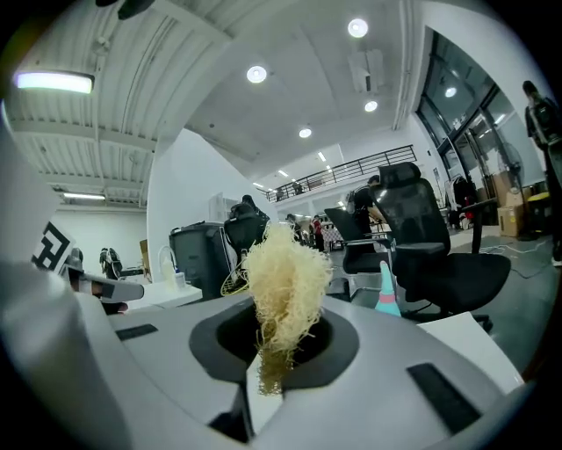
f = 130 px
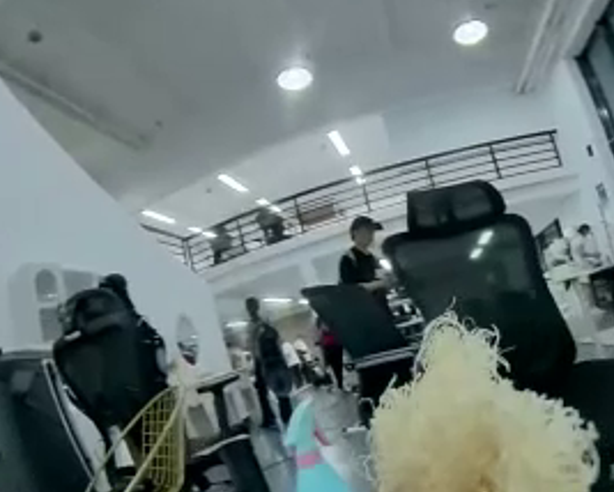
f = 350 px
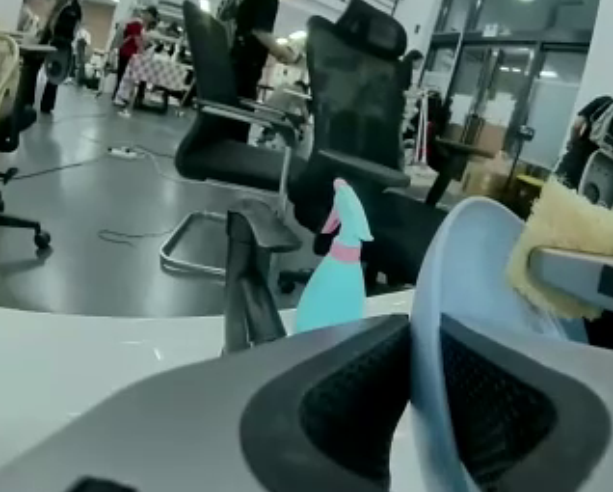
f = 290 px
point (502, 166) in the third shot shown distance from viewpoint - 2.61m
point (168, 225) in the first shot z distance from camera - 1.27m
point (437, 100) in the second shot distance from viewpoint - 5.95m
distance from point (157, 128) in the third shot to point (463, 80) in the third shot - 4.30m
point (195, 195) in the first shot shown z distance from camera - 2.39m
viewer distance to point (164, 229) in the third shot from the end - 1.22m
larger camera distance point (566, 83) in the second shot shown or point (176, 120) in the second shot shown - point (176, 120) in the second shot shown
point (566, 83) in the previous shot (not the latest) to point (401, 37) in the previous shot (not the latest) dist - 2.70m
